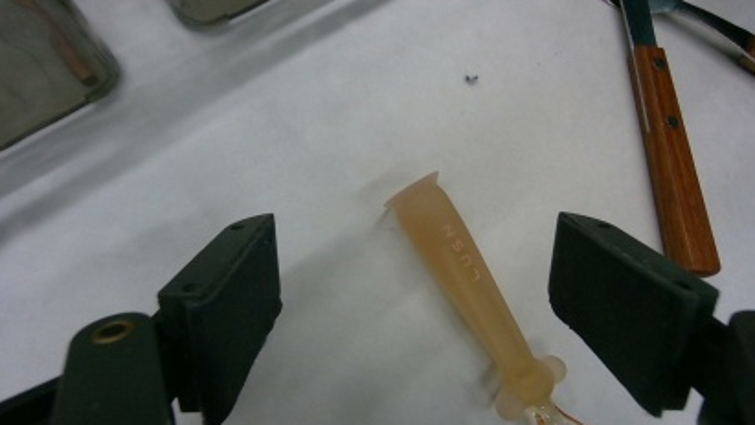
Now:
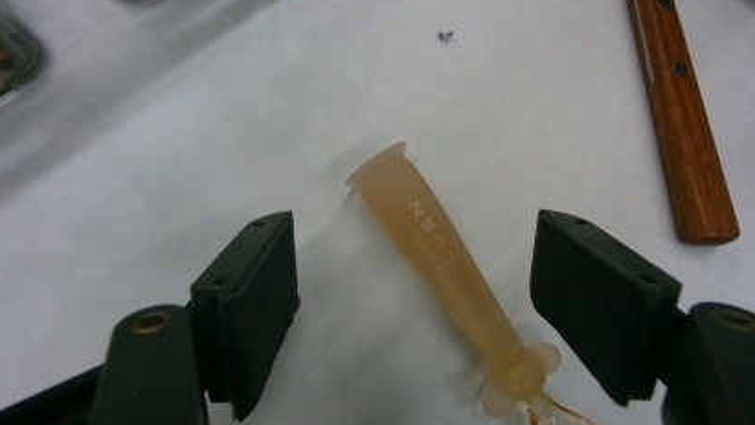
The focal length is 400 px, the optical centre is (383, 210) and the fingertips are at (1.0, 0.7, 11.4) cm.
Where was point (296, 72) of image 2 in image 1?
[340, 103]
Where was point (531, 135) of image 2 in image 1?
[543, 171]
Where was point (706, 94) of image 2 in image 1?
[693, 145]
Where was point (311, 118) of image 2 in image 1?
[352, 144]
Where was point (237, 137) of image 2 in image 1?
[286, 156]
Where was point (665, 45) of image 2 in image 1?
[660, 100]
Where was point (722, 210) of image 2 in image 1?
[706, 247]
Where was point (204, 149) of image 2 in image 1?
[256, 166]
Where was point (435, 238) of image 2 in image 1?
[463, 257]
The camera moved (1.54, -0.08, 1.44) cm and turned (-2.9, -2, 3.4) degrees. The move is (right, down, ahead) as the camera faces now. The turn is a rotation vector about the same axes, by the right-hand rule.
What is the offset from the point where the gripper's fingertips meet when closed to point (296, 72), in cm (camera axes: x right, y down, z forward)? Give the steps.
Match in image 1: (340, 103)
Lens distortion: small
Without the rotation = (340, 103) rotated by (2.9, 2, -3.4) degrees = (347, 84)
Shift in x = 347 − 296 = 51 px
Pixels from centre = 347 − 383 = -36 px
Depth = (focal length × move right − pixels from centre × move ahead) ÷ shift = (400 × 1.54 − (-36) × 1.44) ÷ 51 = (616 − (-51.84)) ÷ 51 = 667.84 ÷ 51 = 13.1 cm
Right of the camera = (x − centre x) × depth ÷ focal length = (296 − 383) × 13.1 ÷ 400 = -2.8 cm
Down from the camera = (y − centre y) × depth ÷ focal length = (72 − 210) × 13.1 ÷ 400 = -4.5 cm
Offset = (right, down, depth) − fingertips = (-2.8, -4.5, 13.1) − (1.0, 0.7, 11.4) = (-3.8, -5.2, 1.7) cm
Between the fingers? no
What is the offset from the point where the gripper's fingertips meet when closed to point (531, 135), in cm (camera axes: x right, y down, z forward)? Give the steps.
Match in image 1: (543, 171)
Lens distortion: small
Without the rotation = (543, 171) rotated by (2.9, 2, -3.4) degrees = (557, 140)
Shift in x = 557 − 531 = 26 px
Pixels from centre = 557 − 383 = 174 px
Depth = (focal length × move right − pixels from centre × move ahead) ÷ shift = (400 × 1.54 − 174 × 1.44) ÷ 26 = (616 − 250.56) ÷ 26 = 365.44 ÷ 26 = 14.1 cm
Right of the camera = (x − centre x) × depth ÷ focal length = (531 − 383) × 14.1 ÷ 400 = 5.2 cm
Down from the camera = (y − centre y) × depth ÷ focal length = (135 − 210) × 14.1 ÷ 400 = -2.6 cm
Offset = (right, down, depth) − fingertips = (5.2, -2.6, 14.1) − (1.0, 0.7, 11.4) = (4.2, -3.3, 2.7) cm
Between the fingers? no
